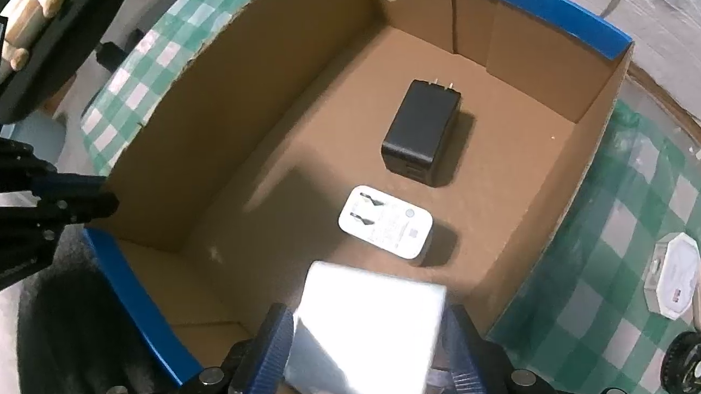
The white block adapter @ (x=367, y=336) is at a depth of 9.8cm.
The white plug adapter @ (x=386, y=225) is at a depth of 18.8cm.
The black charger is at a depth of 21.4cm.
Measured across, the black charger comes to 4.0cm.
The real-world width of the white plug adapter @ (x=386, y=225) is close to 3.0cm.
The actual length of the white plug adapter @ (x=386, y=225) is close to 5.2cm.
